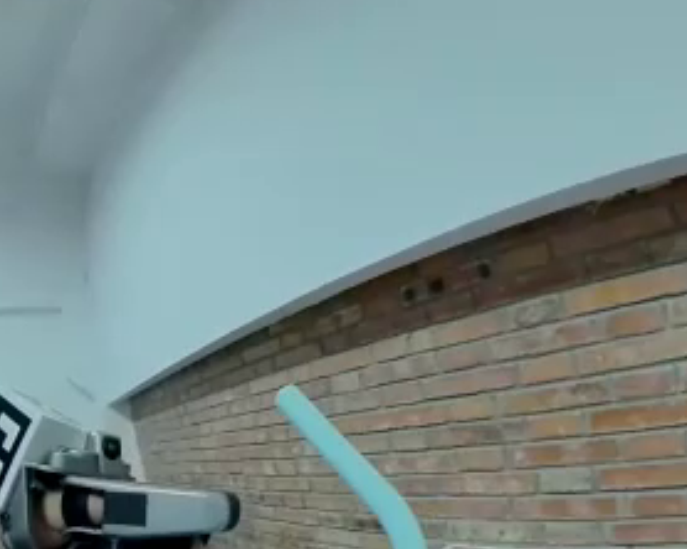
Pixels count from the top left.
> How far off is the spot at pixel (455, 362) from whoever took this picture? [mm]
That's 788 millimetres.
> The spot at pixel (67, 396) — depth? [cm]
The spot at pixel (67, 396) sits about 218.1 centimetres away.
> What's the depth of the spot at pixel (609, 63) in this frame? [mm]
It's roughly 523 millimetres from the lens.
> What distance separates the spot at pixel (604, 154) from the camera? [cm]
51.5 centimetres.
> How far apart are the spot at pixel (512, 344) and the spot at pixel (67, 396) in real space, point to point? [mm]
Approximately 2699 millimetres.
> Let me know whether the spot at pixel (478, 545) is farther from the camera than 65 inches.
No
